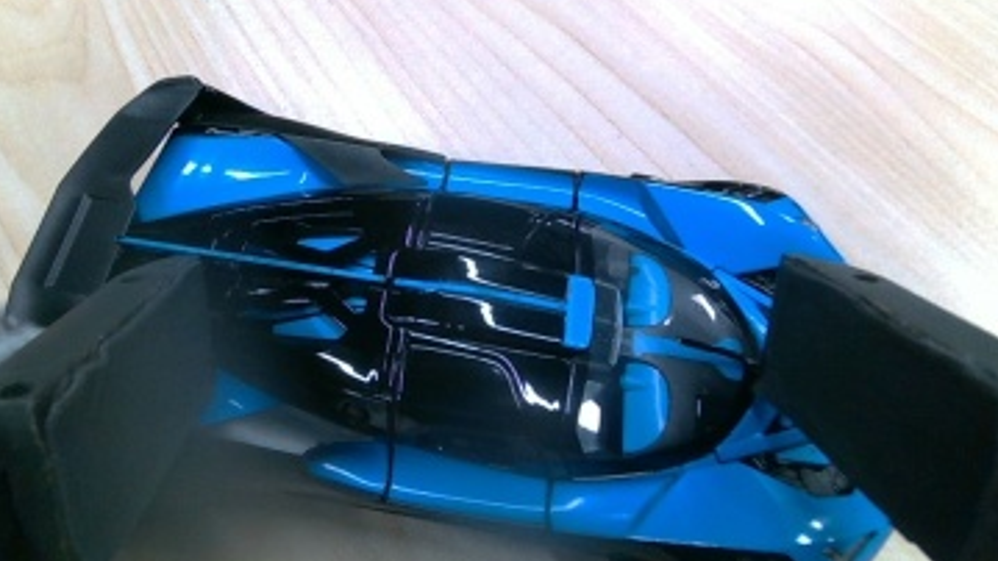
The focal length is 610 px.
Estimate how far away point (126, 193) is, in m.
0.10
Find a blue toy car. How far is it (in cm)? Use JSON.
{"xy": [504, 315], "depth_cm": 9.1}
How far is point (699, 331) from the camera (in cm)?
10.0
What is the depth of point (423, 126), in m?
0.15
